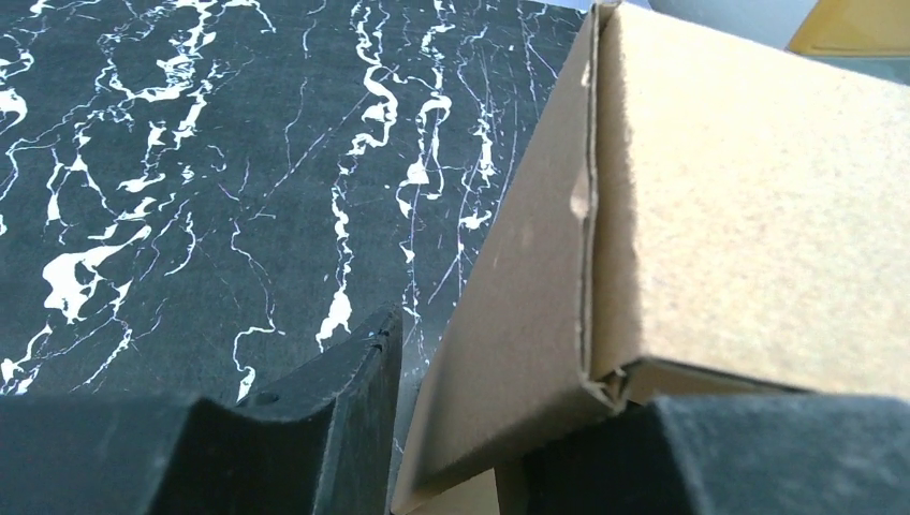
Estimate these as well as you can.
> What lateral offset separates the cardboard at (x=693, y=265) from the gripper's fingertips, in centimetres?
2.9 right
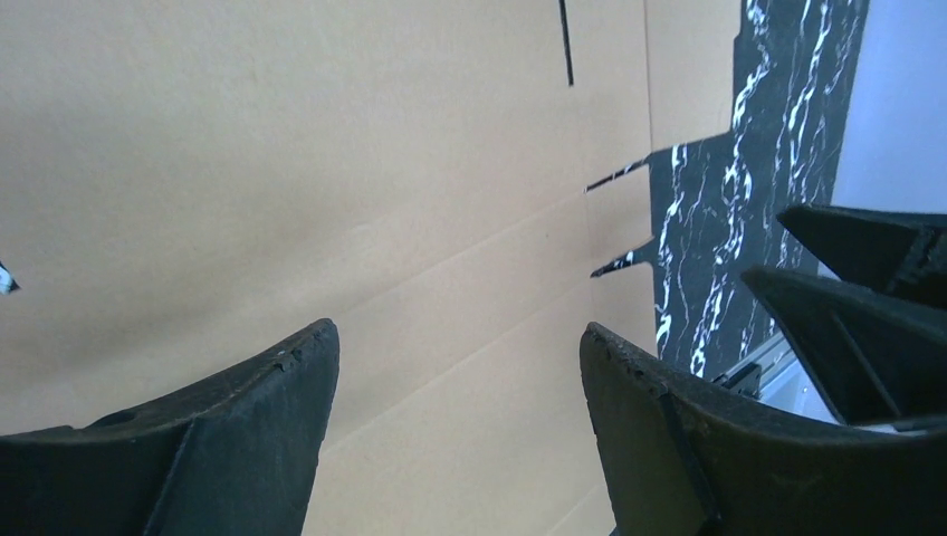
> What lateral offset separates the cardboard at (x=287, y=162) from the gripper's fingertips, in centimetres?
6.6 left
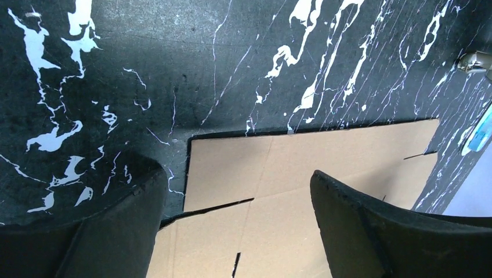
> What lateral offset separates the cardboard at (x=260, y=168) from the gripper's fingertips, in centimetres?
1.7 right
